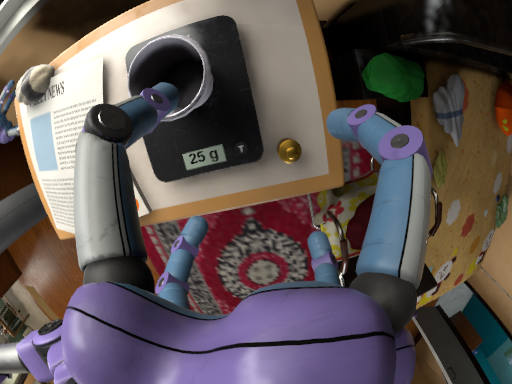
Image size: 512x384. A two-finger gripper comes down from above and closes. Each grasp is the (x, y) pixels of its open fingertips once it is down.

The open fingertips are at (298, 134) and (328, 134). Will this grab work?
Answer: No

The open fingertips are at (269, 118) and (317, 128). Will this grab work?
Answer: No

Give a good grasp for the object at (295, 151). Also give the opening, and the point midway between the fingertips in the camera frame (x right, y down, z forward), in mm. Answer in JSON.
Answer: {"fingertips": [[274, 162], [301, 136]], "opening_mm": 55, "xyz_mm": [46, -61, 302]}

